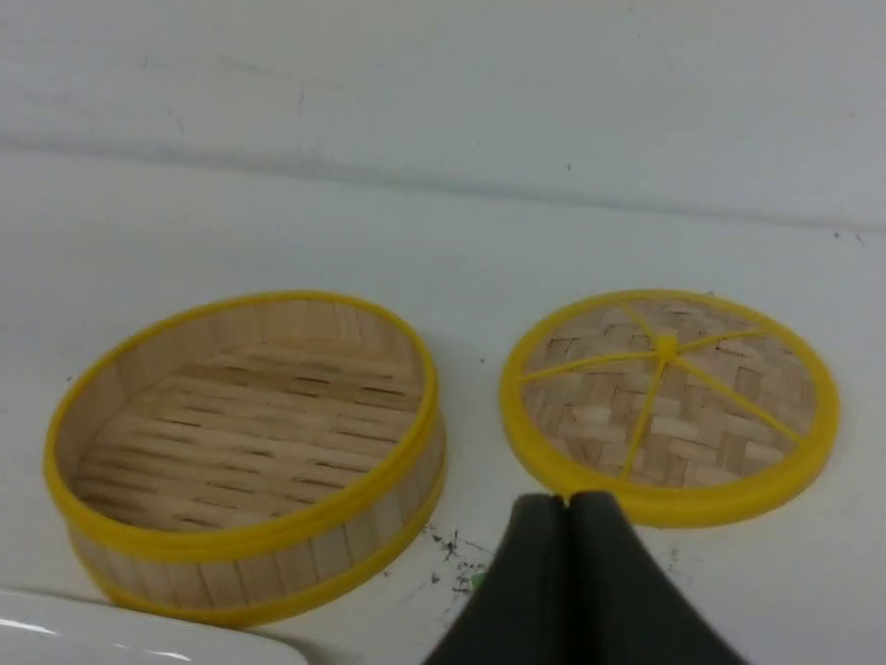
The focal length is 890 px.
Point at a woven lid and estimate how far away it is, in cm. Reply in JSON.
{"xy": [669, 397], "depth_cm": 54.3}
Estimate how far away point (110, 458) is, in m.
0.53
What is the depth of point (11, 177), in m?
0.93
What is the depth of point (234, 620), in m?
0.46
